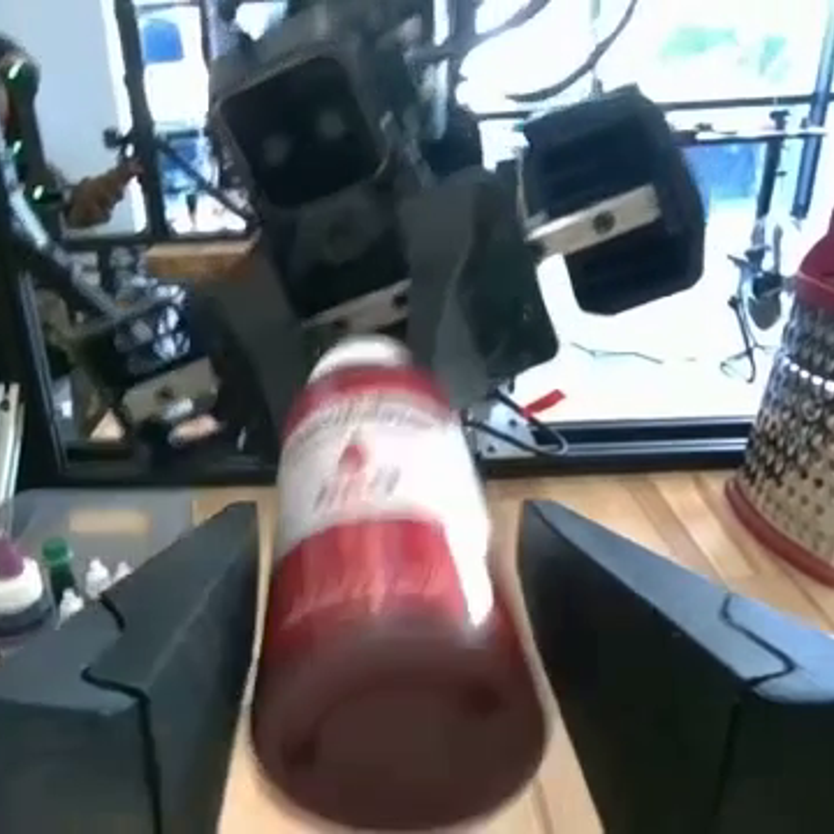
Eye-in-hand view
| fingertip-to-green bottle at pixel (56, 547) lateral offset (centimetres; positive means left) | +19.2 |
